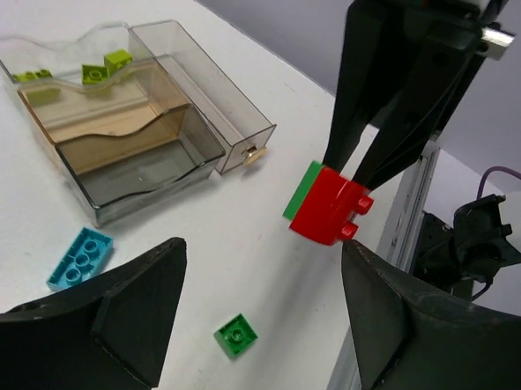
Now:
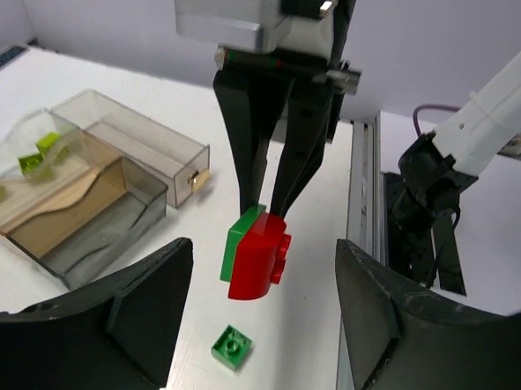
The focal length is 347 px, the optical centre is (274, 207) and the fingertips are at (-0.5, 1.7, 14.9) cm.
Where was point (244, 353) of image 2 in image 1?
[245, 345]
